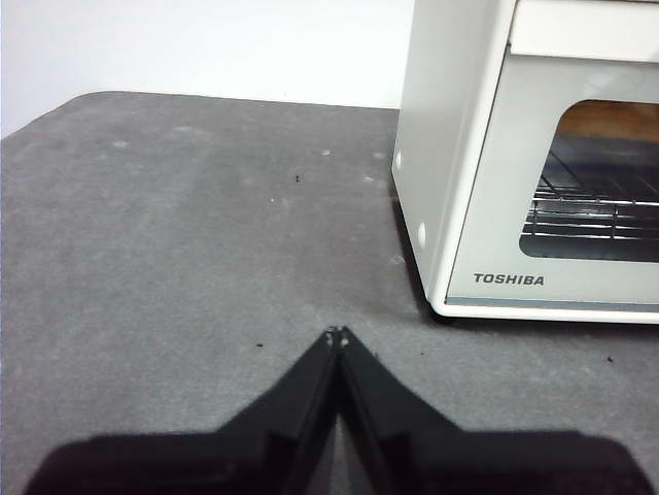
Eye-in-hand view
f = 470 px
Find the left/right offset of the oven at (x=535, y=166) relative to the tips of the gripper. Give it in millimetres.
It's 96 millimetres to the right.
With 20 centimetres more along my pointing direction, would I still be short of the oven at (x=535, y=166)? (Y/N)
N
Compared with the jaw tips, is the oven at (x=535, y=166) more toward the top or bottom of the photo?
The oven at (x=535, y=166) is nearer the top of the photo than the jaw tips.
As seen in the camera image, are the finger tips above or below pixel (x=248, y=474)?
In the camera image, the finger tips are above pixel (x=248, y=474).
